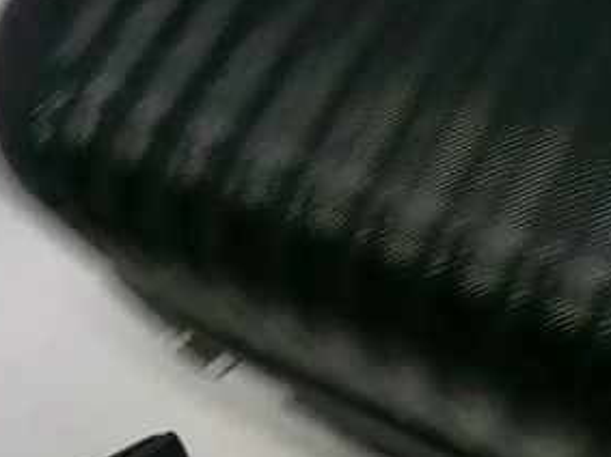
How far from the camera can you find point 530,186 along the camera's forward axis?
0.179 metres

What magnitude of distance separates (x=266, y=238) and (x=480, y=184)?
0.054m

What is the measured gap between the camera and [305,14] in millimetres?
230

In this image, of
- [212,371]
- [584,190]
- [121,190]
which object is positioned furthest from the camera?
[212,371]

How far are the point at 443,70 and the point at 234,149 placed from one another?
0.175ft

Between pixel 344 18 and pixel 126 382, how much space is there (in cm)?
30.2

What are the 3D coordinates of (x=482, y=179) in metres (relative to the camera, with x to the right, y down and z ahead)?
(0.038, -0.011, 0.185)

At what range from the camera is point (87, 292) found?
0.516 meters

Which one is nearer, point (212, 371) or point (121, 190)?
point (121, 190)

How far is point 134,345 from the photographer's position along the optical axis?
0.483 meters

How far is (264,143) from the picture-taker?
21.3 centimetres

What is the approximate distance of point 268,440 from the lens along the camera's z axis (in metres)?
0.421

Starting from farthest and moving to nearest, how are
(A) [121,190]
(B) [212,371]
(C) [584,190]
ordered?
1. (B) [212,371]
2. (A) [121,190]
3. (C) [584,190]

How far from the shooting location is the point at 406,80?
8.12 inches

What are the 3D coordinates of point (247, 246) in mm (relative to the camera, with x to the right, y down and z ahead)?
(-14, 5, 214)

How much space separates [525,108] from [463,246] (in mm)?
35

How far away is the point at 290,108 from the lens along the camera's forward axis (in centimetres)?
21.5

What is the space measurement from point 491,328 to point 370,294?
30 millimetres

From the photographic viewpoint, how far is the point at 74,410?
1.568 ft

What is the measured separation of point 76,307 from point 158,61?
11.75 inches

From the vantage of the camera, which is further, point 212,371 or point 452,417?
point 212,371

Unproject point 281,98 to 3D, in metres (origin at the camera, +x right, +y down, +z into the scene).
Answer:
(-0.005, -0.031, 0.218)
